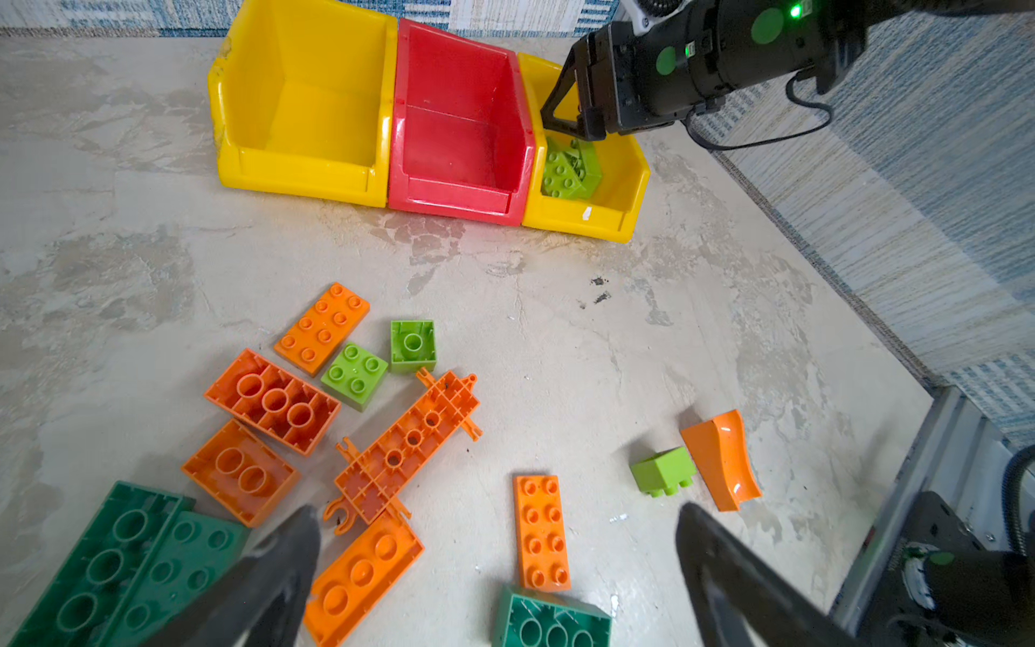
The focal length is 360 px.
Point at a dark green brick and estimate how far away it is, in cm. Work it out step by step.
Position in the image: (551, 621)
Edge pixels: (497, 616), (609, 616)
Size in pixels = 609 - 497 = 112 px
Physical size ≈ 6.6 cm
Distance = focal length × physical size / size in pixels = 360 × 6.6 / 112 = 21.2 cm
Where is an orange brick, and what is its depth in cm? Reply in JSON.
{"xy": [540, 532], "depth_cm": 24.0}
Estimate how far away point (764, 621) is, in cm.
6.6
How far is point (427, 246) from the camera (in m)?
0.331
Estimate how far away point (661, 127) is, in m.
0.295
